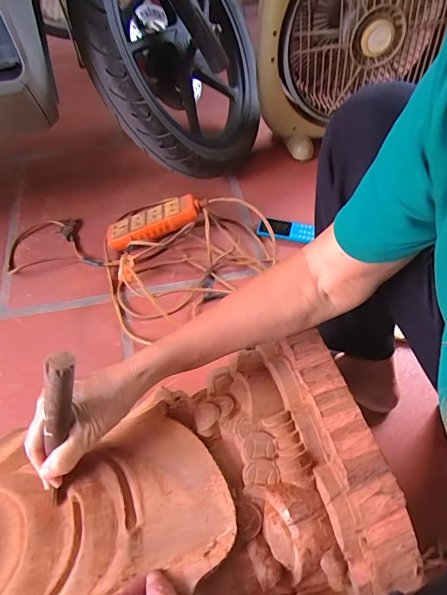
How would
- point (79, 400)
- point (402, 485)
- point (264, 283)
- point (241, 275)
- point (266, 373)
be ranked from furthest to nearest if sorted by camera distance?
point (241, 275), point (402, 485), point (266, 373), point (264, 283), point (79, 400)

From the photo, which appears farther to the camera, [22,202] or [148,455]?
[22,202]

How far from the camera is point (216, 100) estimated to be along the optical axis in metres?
1.007

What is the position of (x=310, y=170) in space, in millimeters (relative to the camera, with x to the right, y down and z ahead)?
(221, -323, 1007)

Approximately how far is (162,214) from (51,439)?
1.716 ft

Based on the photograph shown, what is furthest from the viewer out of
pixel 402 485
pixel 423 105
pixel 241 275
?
pixel 241 275

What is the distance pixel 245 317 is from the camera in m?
0.398

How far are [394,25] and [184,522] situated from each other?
1.010 meters

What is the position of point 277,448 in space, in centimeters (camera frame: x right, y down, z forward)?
(5.5, 15.3, 40.3)

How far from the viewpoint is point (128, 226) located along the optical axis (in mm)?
801

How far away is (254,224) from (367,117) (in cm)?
53.0

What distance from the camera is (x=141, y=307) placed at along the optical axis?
0.746 m

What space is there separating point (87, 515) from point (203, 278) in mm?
494

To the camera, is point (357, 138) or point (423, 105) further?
point (357, 138)

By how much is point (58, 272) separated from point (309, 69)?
715 millimetres

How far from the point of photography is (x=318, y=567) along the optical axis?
1.190ft

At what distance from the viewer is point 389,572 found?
0.358 metres

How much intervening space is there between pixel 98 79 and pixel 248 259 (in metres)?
0.410

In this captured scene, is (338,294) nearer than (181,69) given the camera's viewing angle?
Yes

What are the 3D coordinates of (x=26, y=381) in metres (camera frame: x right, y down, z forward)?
(-0.327, 0.140, 0.660)

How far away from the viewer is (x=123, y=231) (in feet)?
2.622

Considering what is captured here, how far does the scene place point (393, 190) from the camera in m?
0.294

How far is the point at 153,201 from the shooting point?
93.3 cm
